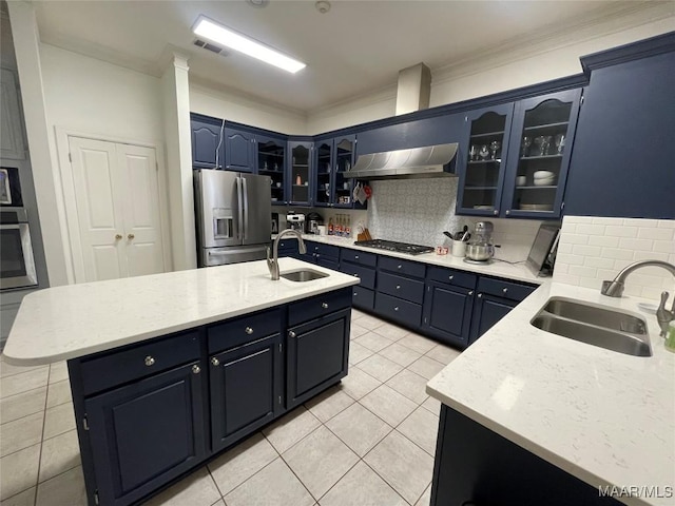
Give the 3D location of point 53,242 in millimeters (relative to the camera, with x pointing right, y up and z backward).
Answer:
(-2599, 92, -2502)

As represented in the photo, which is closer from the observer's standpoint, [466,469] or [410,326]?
[466,469]

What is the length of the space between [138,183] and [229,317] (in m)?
3.00

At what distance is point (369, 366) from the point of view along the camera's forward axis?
8.04 ft

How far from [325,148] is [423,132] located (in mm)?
1631

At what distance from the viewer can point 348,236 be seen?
4363 millimetres

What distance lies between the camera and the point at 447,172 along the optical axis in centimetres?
279

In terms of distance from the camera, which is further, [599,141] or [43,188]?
[43,188]

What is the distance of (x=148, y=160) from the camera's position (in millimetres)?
3400

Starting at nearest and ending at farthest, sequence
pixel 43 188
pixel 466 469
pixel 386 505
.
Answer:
pixel 466 469, pixel 386 505, pixel 43 188

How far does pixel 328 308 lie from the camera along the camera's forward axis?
1.85m

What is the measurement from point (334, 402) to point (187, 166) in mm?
2990

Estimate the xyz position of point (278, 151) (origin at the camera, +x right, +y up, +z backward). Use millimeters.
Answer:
(-933, 1622, -4359)

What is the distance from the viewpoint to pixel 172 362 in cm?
121

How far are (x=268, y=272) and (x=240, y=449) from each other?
1.11 meters

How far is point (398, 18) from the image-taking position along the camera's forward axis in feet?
7.50

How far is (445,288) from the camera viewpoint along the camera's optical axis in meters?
2.73

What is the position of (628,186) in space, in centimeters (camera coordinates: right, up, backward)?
(186, 43, -175)

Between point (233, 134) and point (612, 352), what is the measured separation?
4.14 meters

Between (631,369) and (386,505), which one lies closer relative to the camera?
(631,369)

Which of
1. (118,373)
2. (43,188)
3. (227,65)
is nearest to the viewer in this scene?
(118,373)

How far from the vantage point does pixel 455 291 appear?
105 inches

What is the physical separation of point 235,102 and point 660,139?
4.39m
